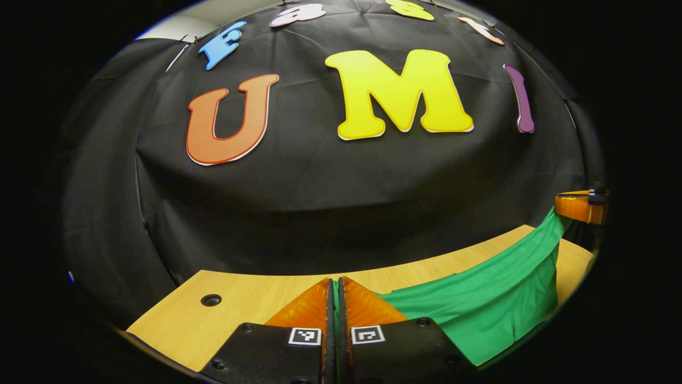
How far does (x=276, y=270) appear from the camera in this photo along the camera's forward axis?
0.403 metres

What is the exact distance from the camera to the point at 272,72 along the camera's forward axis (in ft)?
1.073

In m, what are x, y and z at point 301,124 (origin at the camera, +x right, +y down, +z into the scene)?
(-0.082, -0.169, 0.331)

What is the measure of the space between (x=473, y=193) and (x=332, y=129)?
404mm

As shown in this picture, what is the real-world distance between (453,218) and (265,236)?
478 mm

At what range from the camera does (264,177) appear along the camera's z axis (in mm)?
350

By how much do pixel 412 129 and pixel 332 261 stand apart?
15.81 inches

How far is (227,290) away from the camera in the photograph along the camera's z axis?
0.842ft

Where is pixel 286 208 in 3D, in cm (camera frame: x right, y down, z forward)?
(-11.6, 3.5, 36.1)

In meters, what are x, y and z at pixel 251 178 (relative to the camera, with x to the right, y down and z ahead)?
(-0.202, -0.041, 0.352)

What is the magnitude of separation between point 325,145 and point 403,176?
178 millimetres

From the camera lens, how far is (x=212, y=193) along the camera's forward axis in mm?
367

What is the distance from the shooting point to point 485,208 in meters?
0.364

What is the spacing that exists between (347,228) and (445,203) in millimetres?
247

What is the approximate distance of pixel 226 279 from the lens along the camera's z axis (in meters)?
0.298

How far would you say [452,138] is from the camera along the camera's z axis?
1.081ft

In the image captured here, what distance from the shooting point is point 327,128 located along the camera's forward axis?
33.1cm

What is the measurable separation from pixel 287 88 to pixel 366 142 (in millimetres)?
246
